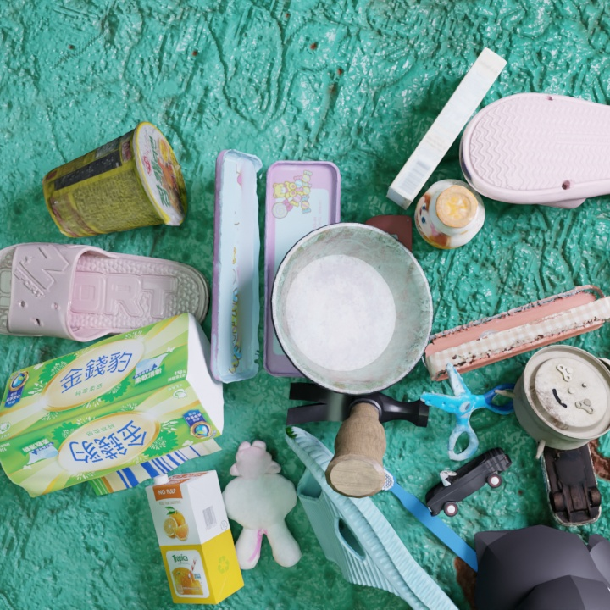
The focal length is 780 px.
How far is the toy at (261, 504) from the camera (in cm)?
75.9
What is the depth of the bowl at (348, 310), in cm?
71.7
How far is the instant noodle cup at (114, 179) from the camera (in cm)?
73.5
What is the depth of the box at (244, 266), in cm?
74.2
